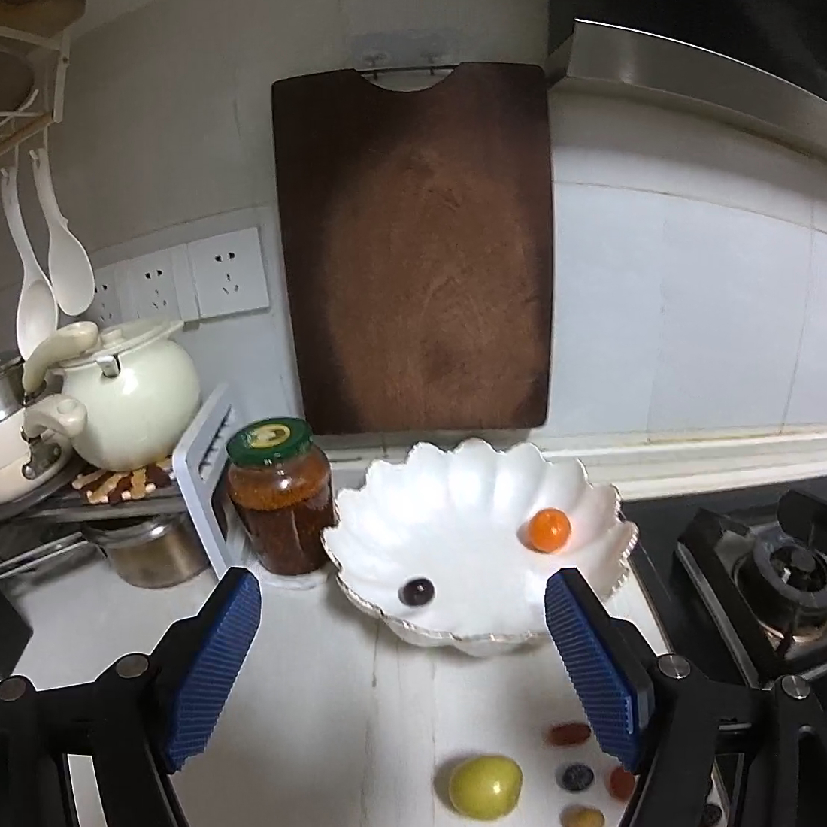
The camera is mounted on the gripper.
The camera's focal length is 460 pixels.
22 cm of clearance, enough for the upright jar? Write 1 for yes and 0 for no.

1

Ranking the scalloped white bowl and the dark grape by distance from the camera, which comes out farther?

The scalloped white bowl

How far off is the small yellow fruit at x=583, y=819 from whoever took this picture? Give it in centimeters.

20.6 cm

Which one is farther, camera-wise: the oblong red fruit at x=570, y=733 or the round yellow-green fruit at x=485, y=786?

The oblong red fruit

